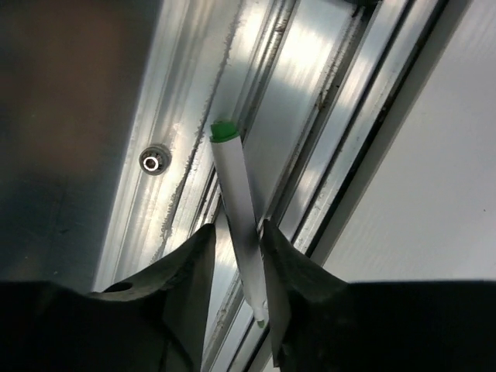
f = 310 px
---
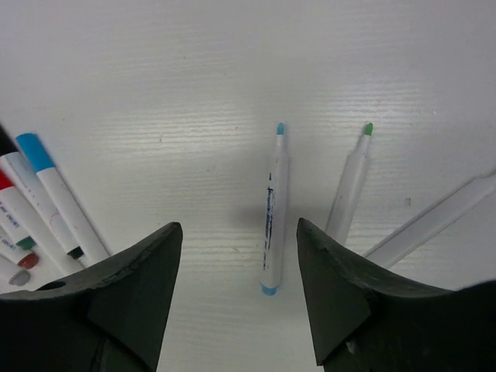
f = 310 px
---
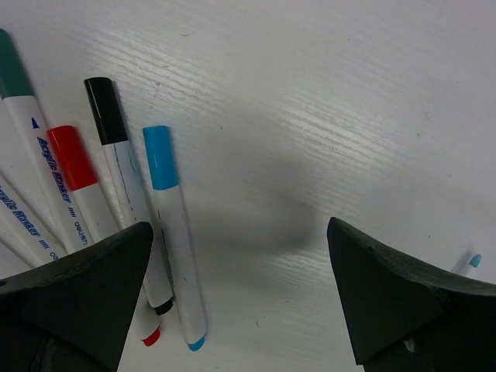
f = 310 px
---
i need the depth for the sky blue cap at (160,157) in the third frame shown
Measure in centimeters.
Maybe 14.9 cm.
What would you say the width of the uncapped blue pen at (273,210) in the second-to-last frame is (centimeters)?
Best guess: 1.3 cm.
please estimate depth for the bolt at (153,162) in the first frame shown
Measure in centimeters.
Around 13.8 cm.
